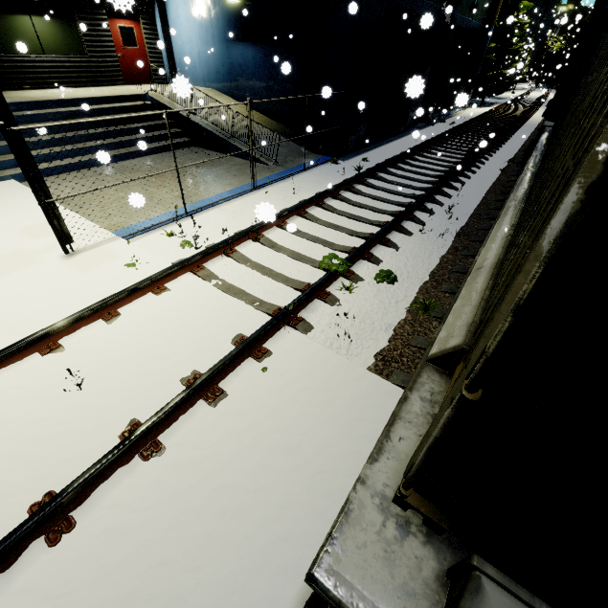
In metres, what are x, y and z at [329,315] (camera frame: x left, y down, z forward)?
(-0.39, 0.17, 4.56)

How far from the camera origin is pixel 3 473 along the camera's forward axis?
2.70m

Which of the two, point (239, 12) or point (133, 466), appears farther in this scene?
point (239, 12)

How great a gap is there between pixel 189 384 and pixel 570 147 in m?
3.74

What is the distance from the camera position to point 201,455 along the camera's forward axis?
289cm

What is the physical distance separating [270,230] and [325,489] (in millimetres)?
5119

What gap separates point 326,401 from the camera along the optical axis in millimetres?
3393

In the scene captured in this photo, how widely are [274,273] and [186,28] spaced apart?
15163mm

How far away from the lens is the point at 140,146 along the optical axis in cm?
617

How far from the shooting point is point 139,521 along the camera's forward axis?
247cm

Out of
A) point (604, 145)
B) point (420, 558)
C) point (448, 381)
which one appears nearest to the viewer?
point (604, 145)

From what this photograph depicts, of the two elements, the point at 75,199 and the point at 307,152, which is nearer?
the point at 75,199

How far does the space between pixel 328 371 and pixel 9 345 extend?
13.1 feet

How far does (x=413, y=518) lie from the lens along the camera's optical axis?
1.33 m

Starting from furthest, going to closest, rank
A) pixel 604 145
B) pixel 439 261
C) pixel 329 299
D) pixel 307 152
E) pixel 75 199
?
pixel 307 152 → pixel 75 199 → pixel 439 261 → pixel 329 299 → pixel 604 145

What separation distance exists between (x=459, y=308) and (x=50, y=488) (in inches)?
146

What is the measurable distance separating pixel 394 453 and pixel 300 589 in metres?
1.55

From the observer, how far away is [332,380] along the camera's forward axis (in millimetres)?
3627

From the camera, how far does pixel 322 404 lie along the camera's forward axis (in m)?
3.37

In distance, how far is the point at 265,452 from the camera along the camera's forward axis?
2.94 m

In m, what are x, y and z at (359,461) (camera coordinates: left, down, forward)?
(-0.53, 1.50, 2.92)

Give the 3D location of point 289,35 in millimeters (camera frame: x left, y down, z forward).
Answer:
(498, -9386, 10711)

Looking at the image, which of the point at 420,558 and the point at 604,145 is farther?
the point at 420,558
